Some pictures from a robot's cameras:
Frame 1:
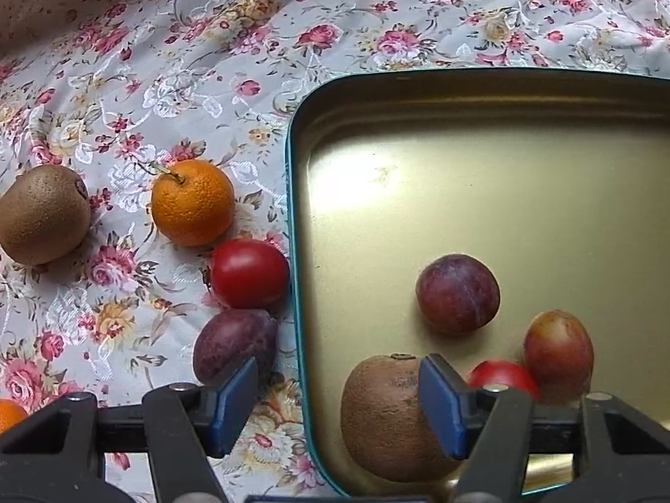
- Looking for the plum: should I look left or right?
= right
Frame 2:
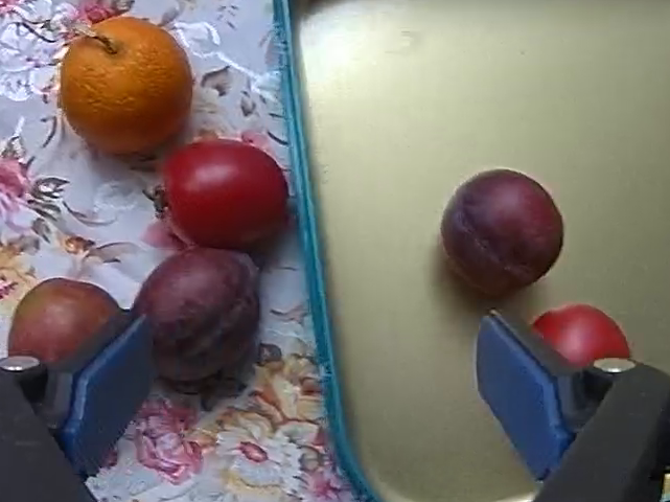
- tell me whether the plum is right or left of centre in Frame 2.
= right
